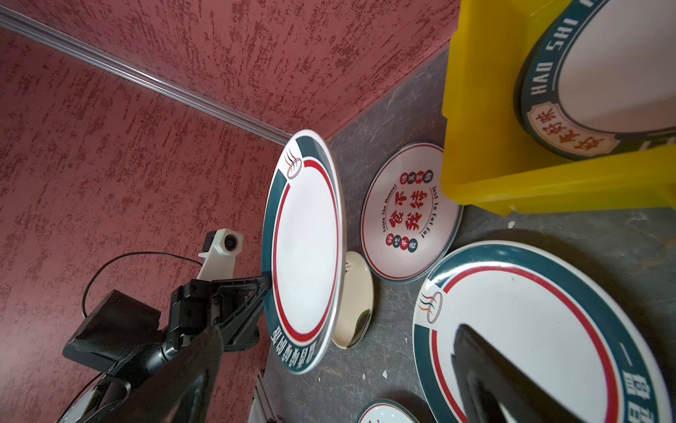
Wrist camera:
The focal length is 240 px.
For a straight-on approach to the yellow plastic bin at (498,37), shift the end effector 170 mm to the right and 122 mm up.
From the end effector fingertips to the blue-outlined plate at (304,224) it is 133 mm.
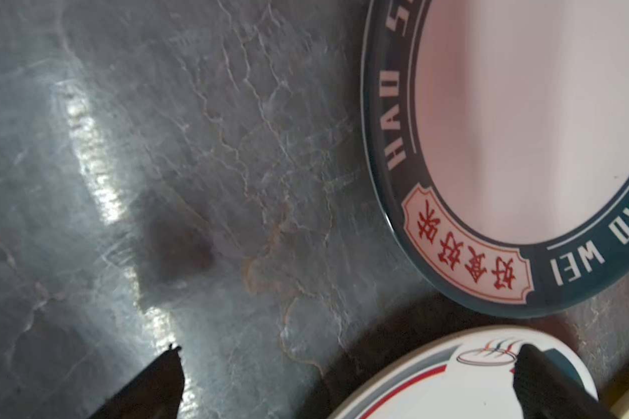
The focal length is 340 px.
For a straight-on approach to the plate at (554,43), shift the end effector 83 mm to the right and 71 mm up.
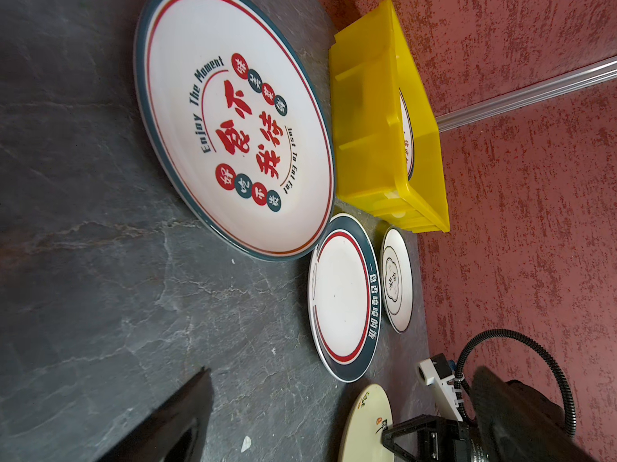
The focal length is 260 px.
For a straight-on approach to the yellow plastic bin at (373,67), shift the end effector 43 mm to the right and 113 mm up.
